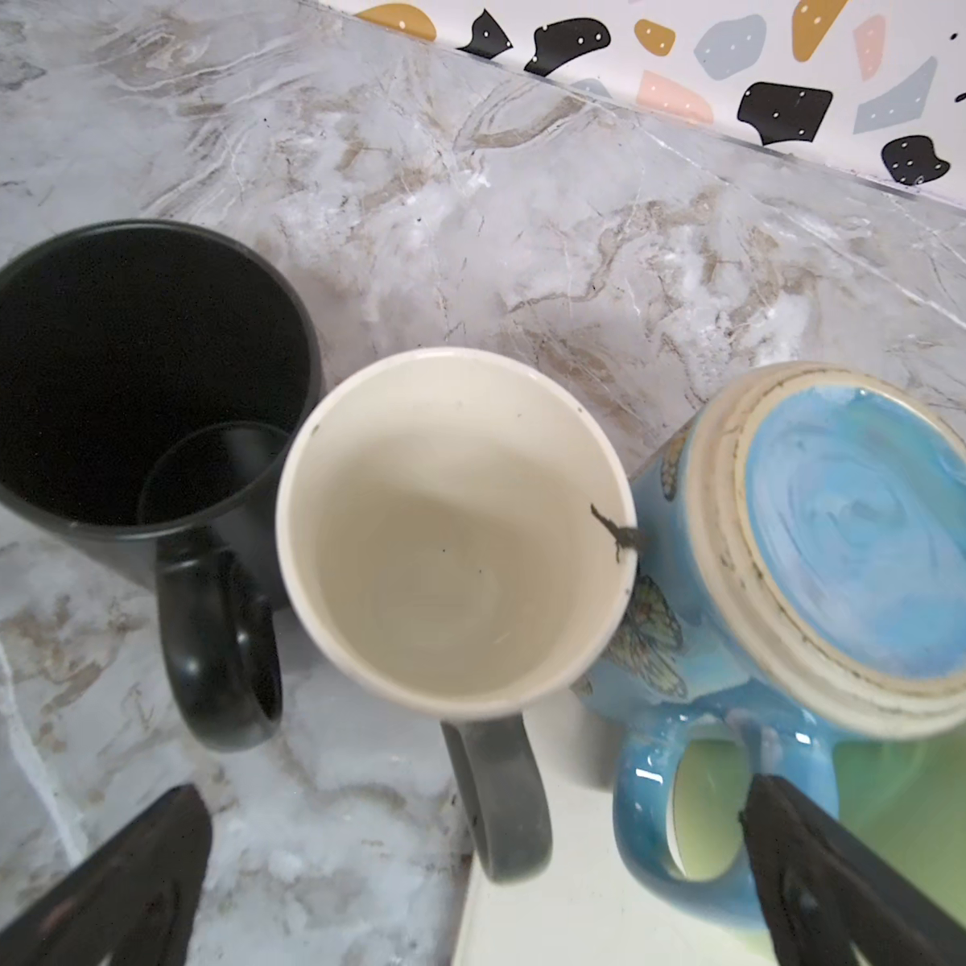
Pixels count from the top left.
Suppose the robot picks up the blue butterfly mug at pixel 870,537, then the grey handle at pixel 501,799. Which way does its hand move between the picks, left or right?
left
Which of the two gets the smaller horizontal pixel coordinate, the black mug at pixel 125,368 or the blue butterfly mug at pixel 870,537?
the black mug
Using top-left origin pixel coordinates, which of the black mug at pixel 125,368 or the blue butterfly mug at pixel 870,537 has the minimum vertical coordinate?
the black mug
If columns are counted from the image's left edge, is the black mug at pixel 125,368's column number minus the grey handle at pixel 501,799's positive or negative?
negative
